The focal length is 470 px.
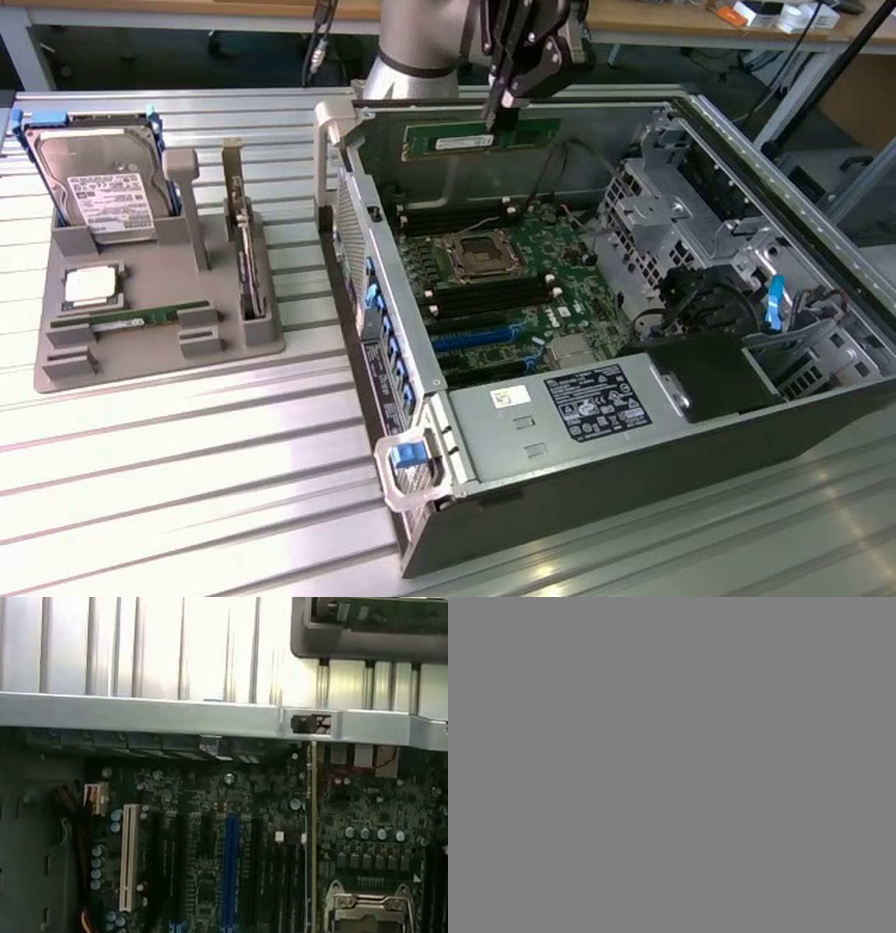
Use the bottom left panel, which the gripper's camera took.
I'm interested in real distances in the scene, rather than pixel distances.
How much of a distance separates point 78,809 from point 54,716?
0.106 m

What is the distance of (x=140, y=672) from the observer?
1.380 ft

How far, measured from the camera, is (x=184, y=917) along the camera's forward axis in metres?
0.387

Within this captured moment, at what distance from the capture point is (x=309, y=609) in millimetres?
366

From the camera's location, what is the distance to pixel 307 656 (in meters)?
0.405

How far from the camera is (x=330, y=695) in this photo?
40.2cm

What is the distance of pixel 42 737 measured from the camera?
293 mm

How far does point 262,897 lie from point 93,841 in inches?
5.75

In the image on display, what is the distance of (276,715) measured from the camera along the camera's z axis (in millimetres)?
238

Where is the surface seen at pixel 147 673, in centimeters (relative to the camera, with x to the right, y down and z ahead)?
(-6.4, -7.7, 42.0)

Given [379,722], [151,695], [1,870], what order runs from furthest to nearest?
1. [151,695]
2. [1,870]
3. [379,722]

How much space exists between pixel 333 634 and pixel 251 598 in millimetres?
83

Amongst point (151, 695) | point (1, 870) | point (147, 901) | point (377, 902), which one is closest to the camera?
point (1, 870)

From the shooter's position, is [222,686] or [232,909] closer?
[232,909]

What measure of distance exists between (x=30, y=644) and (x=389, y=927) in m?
0.386

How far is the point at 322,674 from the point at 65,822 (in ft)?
0.775

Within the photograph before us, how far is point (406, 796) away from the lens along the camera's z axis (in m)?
0.373

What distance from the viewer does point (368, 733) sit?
23.2 centimetres

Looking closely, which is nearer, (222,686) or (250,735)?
(250,735)

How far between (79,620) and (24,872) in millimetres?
224

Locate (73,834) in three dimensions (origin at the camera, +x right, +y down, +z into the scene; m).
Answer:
(-0.114, 0.054, 0.374)

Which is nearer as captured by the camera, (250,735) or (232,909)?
(250,735)

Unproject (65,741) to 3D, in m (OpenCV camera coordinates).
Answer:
(-0.093, -0.013, 0.294)
